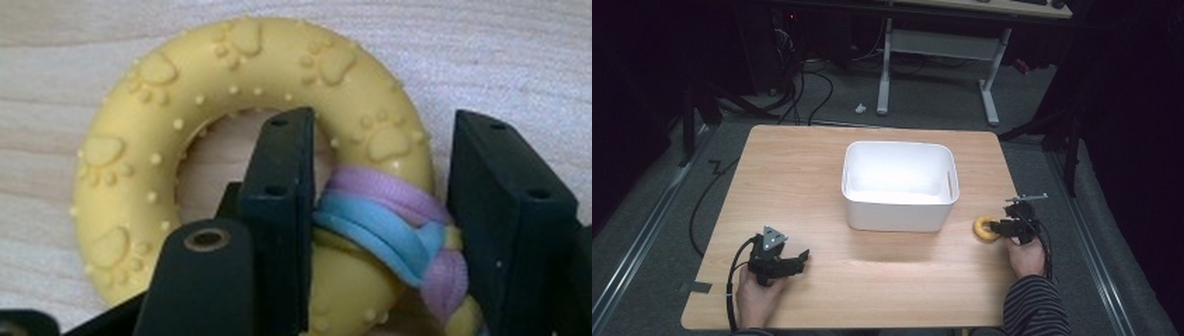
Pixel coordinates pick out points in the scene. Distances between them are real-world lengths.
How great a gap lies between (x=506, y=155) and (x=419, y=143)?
1.5cm

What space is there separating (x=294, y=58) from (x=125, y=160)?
33 millimetres

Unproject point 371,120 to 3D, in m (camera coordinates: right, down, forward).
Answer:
(0.013, -0.008, 0.091)

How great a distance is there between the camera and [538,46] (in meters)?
0.12

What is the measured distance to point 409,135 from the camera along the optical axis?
0.09m

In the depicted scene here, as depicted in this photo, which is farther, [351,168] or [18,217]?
[18,217]

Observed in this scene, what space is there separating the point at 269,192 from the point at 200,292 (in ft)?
0.06

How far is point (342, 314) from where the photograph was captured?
0.290 ft

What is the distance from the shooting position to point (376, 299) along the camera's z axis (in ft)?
0.29

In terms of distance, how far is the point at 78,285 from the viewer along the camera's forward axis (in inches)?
4.75

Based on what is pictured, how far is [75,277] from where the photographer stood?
0.12m

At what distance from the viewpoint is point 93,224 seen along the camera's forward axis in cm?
9.4

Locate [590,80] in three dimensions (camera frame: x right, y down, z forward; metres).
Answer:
(0.067, -0.020, 0.117)

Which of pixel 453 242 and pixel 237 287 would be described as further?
pixel 453 242

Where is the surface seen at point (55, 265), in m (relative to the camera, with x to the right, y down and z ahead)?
(-0.051, 0.021, 0.122)

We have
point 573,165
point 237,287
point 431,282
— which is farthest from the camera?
point 573,165

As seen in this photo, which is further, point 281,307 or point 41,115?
point 41,115

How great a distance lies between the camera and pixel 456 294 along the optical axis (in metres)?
0.09

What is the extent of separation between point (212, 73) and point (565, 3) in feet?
0.28

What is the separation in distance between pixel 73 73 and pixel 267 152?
70 millimetres

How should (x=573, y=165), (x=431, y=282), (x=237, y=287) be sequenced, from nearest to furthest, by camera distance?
(x=237, y=287), (x=431, y=282), (x=573, y=165)

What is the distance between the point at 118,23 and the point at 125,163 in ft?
0.17

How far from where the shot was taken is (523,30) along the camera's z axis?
0.395 ft
